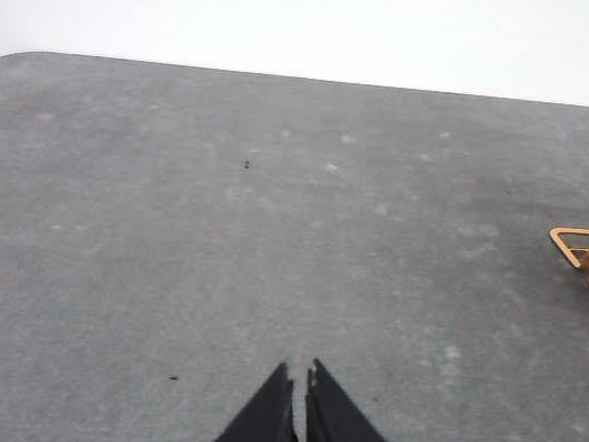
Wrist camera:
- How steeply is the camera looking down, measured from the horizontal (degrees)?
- 31 degrees.
